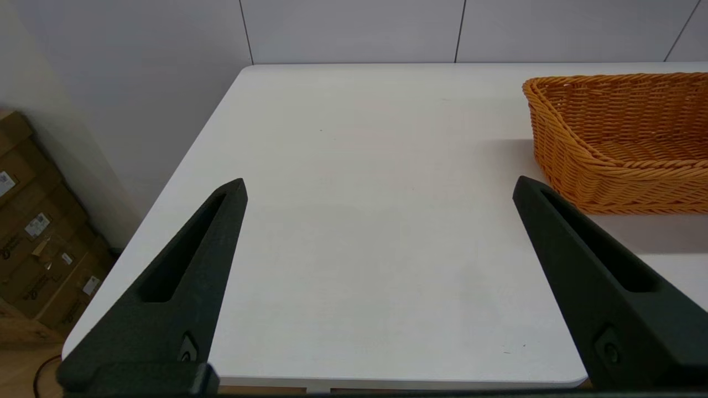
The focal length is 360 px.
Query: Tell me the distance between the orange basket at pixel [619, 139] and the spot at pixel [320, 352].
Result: 49.4 cm.
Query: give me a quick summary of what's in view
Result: A dark two-fingered gripper is over a mostly bare white table with an orange-brown wicker basket on the right and stacked cardboard boxes off to the left.
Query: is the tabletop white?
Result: Yes, the tabletop is white.
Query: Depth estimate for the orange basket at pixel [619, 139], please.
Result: 49.4 cm.
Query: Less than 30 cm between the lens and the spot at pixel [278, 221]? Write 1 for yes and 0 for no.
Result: 0
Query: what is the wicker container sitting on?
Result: It's sitting on the white table.
